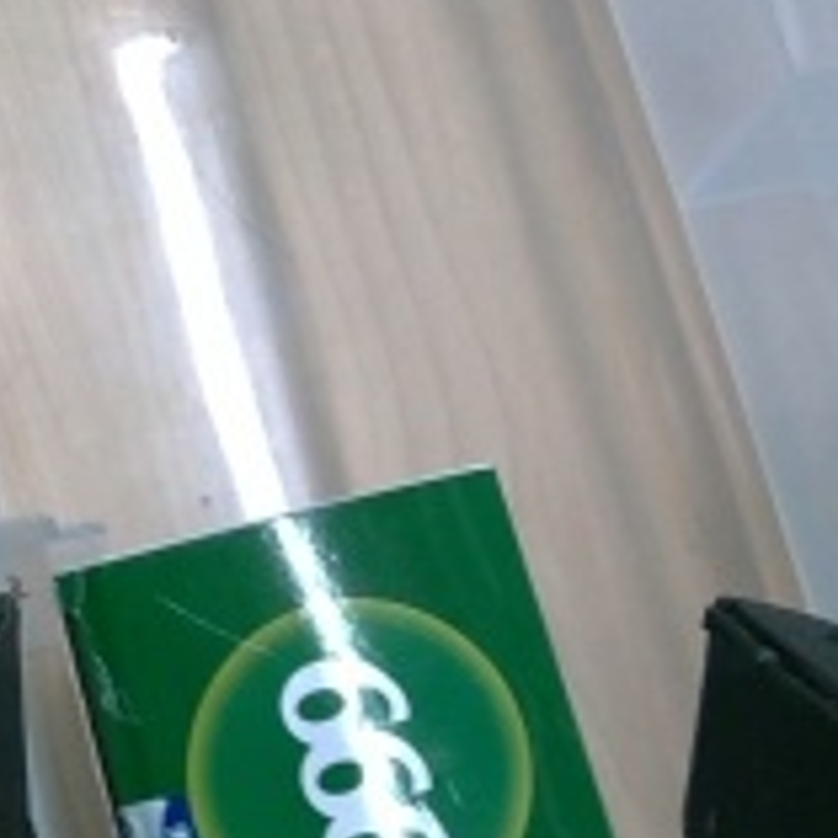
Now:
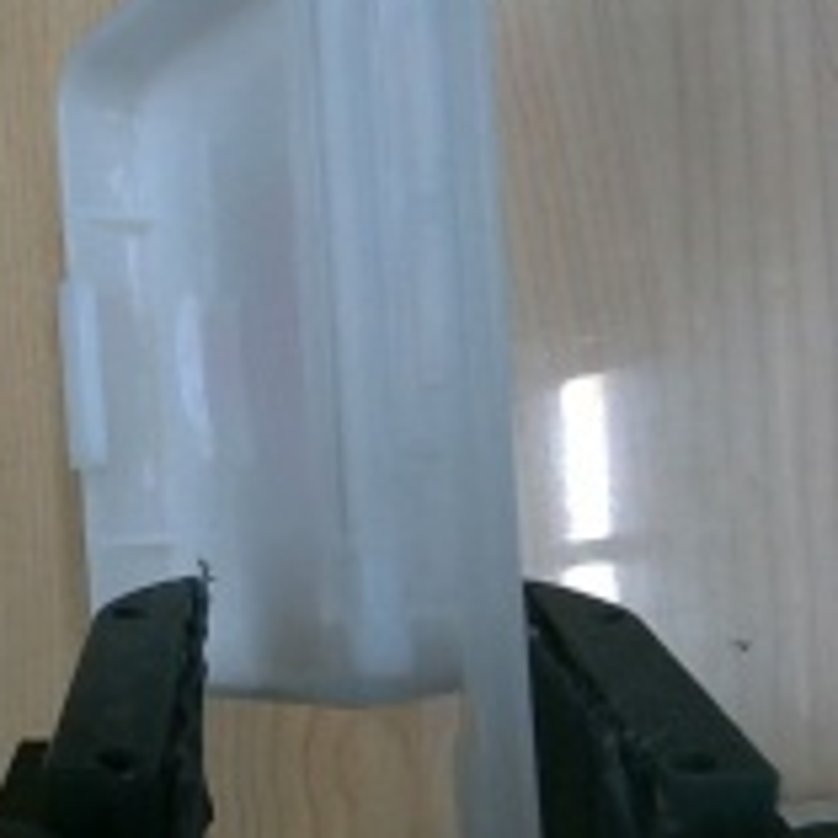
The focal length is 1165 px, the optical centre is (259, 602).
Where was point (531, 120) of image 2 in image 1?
[7, 206]
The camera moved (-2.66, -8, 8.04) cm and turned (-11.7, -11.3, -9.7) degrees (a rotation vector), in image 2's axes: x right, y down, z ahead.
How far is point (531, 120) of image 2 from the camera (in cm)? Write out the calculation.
Same point in image 1: (7, 206)
Lens distortion: small
Corrected for the turn = (7, 206) rotated by (11.7, 11.3, 9.7) degrees = (324, -94)
Shift in y = -94 − 120 = -214 px
Pixels from centre = -94 − 602 = -696 px
Depth = (focal length × move down − pixels from centre × move ahead) / shift = (1165 × (-8) − (-696) × 8.04) / (-214) = (-9320 − (-5595.84)) / (-214) = -3724.16 / (-214) = 17.4 cm
